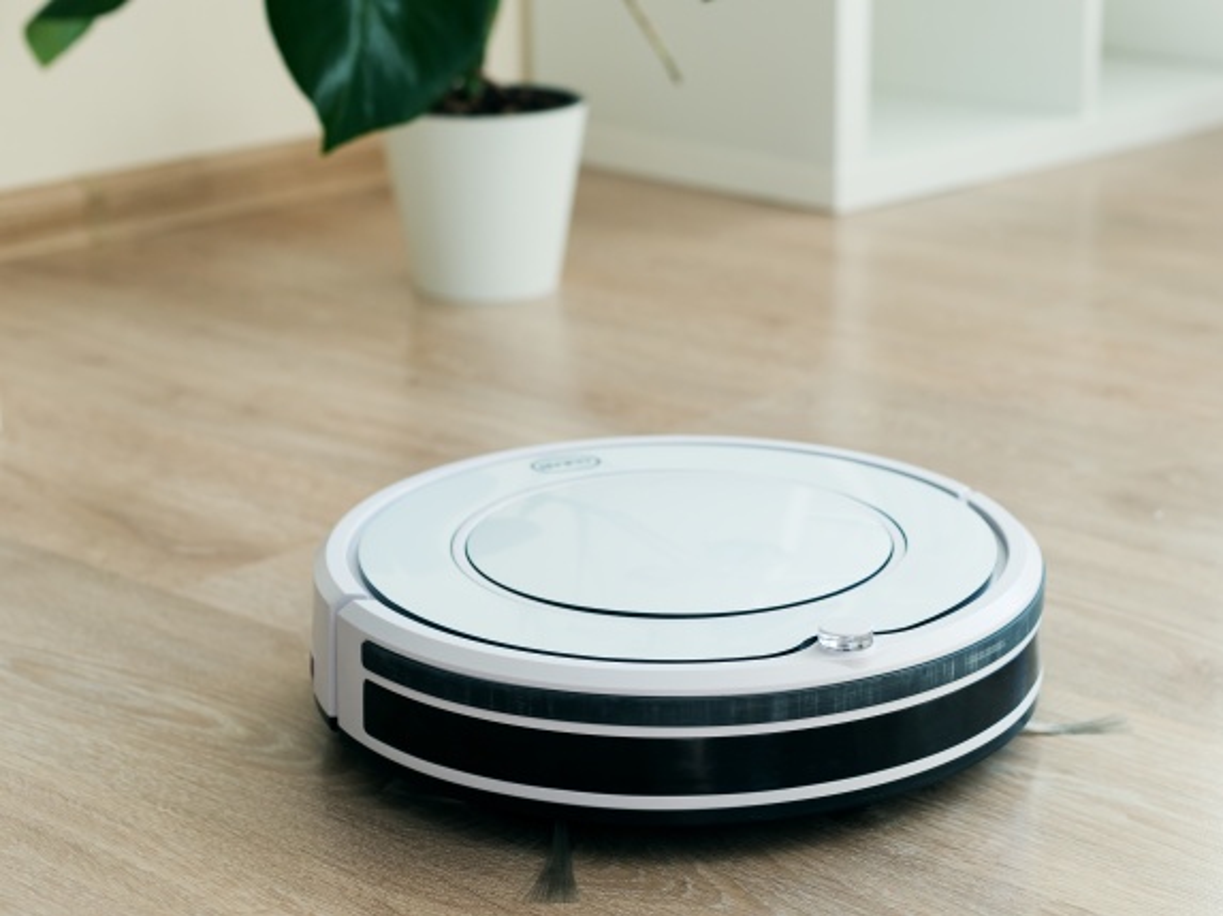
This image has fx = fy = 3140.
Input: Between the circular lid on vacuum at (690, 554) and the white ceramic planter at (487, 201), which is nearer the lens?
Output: The circular lid on vacuum
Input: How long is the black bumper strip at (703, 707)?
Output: ~1.0 ft
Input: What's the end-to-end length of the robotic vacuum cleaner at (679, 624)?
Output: ~1.1 ft
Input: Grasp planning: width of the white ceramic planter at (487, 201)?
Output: ~0.5 ft
